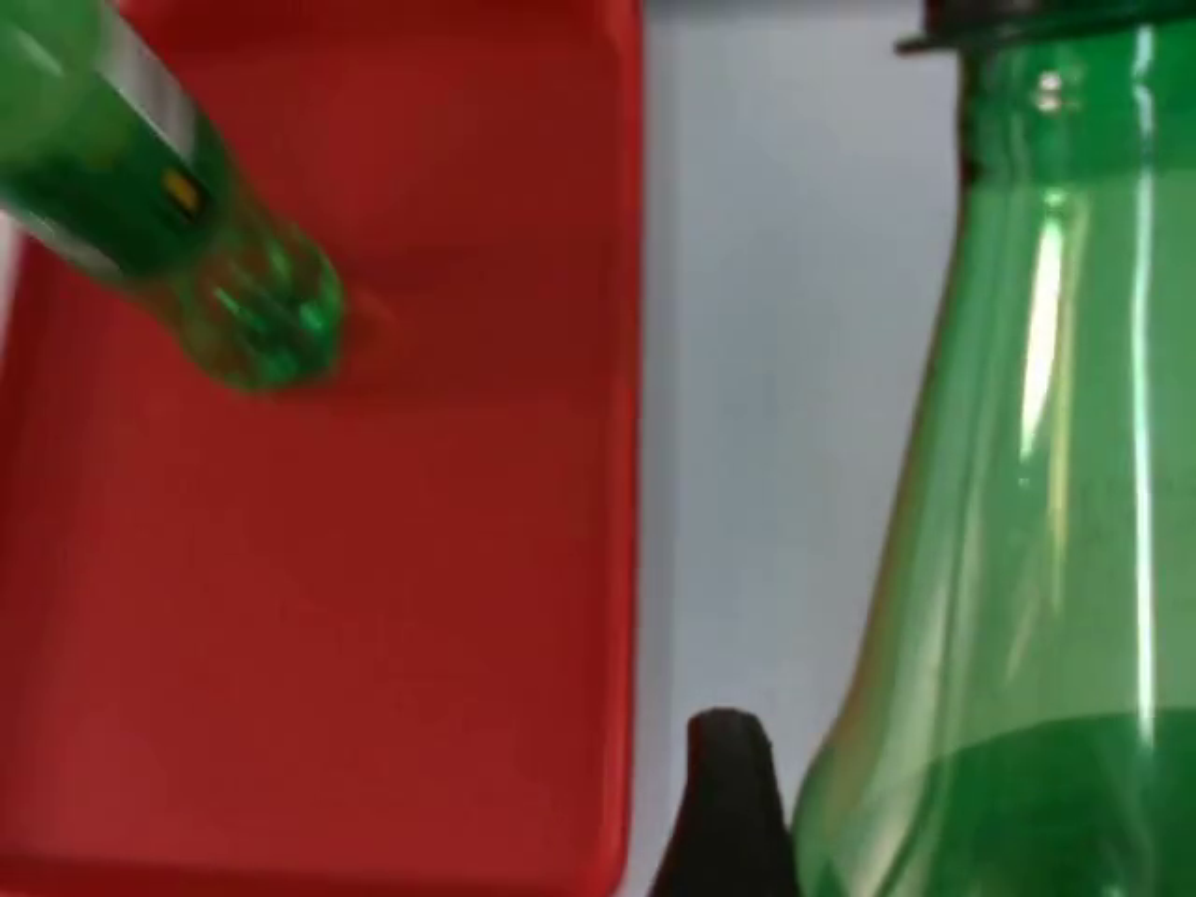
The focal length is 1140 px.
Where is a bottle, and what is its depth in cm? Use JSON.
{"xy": [118, 172], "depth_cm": 30.4}
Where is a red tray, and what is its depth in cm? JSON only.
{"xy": [318, 625], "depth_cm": 40.1}
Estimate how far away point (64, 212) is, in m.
0.303
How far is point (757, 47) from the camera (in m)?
0.432
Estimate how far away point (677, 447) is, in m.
0.398
